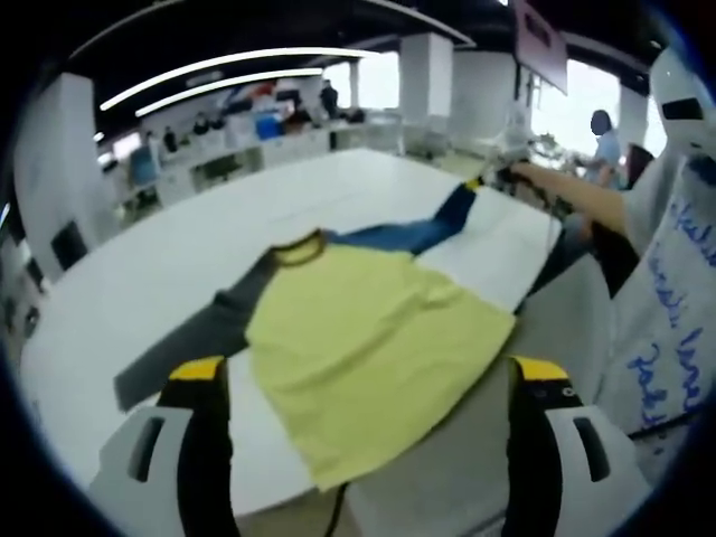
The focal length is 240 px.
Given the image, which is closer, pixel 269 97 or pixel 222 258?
pixel 222 258

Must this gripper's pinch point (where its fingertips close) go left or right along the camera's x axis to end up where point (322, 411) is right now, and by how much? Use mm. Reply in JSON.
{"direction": "left", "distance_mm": 50}

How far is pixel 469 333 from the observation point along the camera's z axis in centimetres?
32.8

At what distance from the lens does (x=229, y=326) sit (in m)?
0.339

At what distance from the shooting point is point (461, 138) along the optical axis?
4.117 meters

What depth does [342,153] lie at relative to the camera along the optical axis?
124.1cm

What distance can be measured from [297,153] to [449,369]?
8.434 feet

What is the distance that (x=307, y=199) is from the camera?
0.734 metres

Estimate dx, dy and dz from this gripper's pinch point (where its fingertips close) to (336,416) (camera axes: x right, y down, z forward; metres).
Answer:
(-0.033, 0.132, 0.113)

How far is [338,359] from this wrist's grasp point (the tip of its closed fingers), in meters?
0.194

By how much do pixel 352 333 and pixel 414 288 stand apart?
136 mm

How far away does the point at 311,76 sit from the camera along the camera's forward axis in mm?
4262

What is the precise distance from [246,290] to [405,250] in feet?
1.068

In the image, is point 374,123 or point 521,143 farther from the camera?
point 374,123

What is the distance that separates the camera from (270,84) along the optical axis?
399.3cm

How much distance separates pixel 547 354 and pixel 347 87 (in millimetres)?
6142

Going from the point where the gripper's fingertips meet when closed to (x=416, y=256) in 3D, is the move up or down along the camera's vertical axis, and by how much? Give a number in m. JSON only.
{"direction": "up", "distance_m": 0.062}

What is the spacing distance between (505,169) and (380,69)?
5.297 m

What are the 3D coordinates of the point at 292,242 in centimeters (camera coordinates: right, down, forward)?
(-17.3, -4.6, 53.9)

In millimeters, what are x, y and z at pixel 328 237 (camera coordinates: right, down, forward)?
(-85, -54, 522)

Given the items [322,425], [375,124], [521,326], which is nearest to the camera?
[322,425]

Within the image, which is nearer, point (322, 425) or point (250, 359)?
point (322, 425)

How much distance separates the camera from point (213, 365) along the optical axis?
86 millimetres

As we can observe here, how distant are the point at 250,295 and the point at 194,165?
7.103 ft

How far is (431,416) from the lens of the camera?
0.235m

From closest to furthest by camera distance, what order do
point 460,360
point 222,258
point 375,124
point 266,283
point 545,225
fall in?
point 460,360 → point 266,283 → point 222,258 → point 545,225 → point 375,124

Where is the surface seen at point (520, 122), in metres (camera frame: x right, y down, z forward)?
(0.686, -0.621, 0.758)
